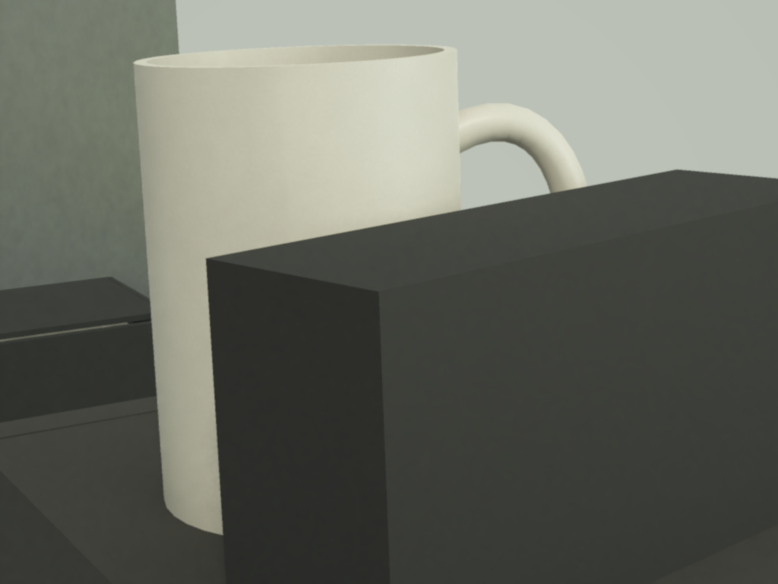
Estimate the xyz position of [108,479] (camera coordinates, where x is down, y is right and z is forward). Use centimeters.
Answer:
(5.2, -7.8, 43.2)

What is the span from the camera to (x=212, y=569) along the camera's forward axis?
36.5 cm

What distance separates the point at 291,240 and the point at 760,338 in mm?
112

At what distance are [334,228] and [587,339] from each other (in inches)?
2.89

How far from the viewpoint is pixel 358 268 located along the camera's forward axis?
11.87 inches

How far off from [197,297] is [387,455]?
10.4 centimetres

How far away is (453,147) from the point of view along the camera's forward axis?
389mm

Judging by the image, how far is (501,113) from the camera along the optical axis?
0.403 m

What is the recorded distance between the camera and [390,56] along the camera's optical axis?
0.425 m

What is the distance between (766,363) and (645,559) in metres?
0.057

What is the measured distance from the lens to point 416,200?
37.5 centimetres

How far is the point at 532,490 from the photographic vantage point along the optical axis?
0.316 metres

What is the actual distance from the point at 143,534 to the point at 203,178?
0.091 meters

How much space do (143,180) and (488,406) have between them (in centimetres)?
12.8

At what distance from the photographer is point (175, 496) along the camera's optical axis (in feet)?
1.307

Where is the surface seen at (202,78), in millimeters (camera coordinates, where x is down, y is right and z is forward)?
(-49, -43, 362)

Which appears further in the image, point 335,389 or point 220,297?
point 220,297

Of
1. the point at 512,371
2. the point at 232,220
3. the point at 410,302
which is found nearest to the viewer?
the point at 410,302

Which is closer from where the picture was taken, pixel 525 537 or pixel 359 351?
pixel 359 351

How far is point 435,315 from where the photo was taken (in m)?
0.291

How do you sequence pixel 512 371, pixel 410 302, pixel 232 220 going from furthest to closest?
pixel 232 220 → pixel 512 371 → pixel 410 302

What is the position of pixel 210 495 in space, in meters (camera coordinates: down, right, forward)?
(0.050, -0.044, 0.386)
